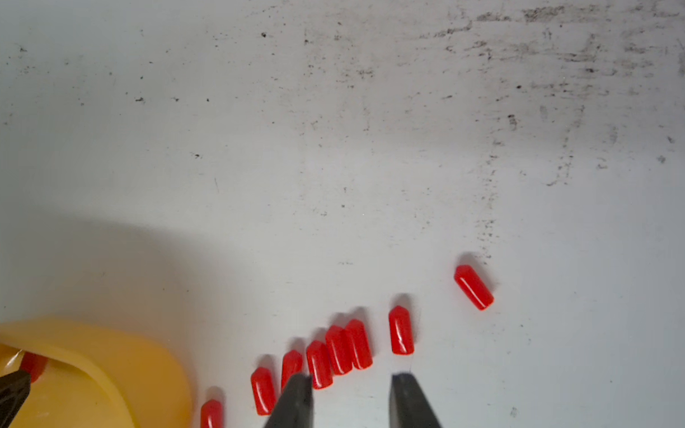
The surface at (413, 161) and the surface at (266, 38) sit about 4.8 in from each other.
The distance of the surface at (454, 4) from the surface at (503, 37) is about 1.4 in.
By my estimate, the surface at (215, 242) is 9.5 in from the camera.
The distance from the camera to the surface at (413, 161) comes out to 8.8 in.
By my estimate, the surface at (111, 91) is 10.1 in from the camera.
